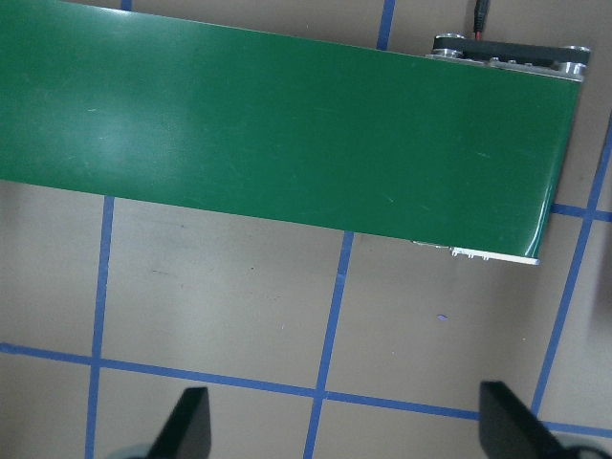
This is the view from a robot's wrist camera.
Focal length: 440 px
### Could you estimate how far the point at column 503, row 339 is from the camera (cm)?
47.3

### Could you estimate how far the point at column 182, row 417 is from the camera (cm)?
12.4

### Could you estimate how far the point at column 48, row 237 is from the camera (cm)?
45.0

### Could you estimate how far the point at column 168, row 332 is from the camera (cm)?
47.0

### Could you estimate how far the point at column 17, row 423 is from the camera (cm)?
49.0

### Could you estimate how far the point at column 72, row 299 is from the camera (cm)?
46.3

